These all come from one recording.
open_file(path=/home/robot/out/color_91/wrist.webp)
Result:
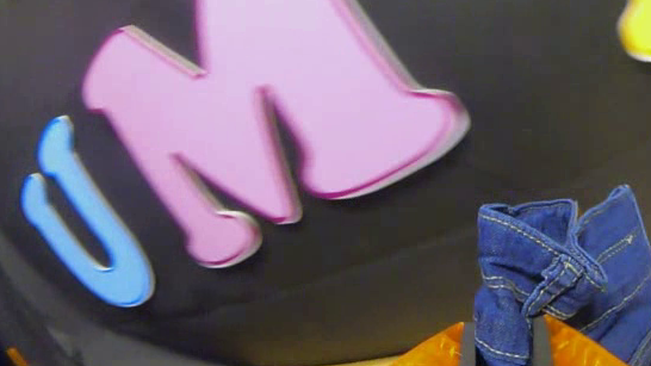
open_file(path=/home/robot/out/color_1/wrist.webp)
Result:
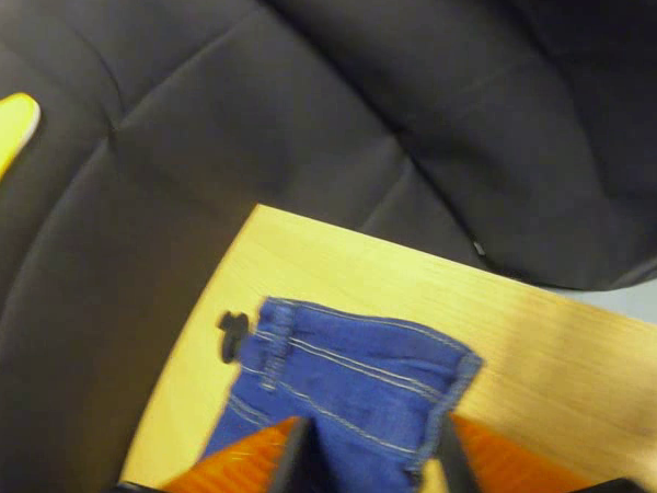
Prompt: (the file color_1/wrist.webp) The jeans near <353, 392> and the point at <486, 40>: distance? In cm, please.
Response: 40.4 cm

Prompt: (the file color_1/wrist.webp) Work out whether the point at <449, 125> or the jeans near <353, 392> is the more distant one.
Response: the point at <449, 125>

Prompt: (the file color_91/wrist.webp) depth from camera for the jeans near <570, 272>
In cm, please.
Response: 9.7 cm

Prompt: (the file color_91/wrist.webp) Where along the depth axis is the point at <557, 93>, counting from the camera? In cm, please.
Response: 24.9 cm

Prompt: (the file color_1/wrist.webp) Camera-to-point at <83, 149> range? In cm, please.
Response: 27.2 cm

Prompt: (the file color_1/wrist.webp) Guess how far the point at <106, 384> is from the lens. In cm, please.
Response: 34.0 cm

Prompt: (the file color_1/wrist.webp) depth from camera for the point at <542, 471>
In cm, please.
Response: 6.4 cm

